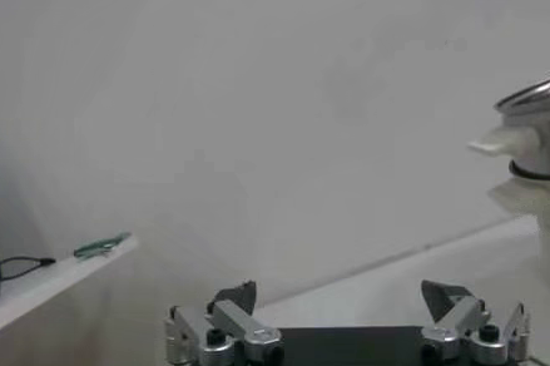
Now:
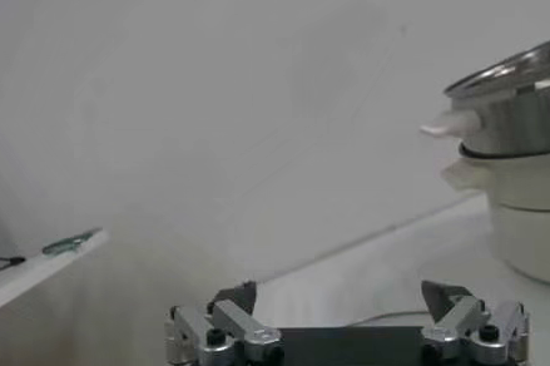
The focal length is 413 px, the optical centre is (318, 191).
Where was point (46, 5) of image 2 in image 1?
[91, 10]
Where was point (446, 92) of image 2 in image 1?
[497, 107]
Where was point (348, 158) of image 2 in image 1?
[384, 172]
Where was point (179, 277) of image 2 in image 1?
[205, 287]
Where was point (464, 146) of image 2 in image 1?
[515, 165]
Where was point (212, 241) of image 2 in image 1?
[240, 251]
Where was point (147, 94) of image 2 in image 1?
[183, 100]
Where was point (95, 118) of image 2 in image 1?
[131, 122]
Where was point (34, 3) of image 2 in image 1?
[79, 7]
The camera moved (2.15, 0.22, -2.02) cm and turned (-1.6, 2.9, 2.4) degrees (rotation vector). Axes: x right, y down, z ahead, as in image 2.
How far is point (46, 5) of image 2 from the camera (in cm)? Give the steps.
Match in image 1: (91, 10)
Lens distortion: small
Corrected for the turn = (91, 10) rotated by (1.6, -2.9, -2.4) degrees = (52, 1)
Disparity in x = 52 − 46 = 6 px, too small to triangulate
Estimated depth ≈ 66.5 cm
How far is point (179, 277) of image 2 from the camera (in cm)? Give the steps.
Match in image 1: (205, 287)
Lens distortion: small
Corrected for the turn = (205, 287) rotated by (1.6, -2.9, -2.4) degrees = (187, 281)
Disparity in x = 187 − 179 = 8 px, too small to triangulate
Estimated depth ≈ 76.6 cm
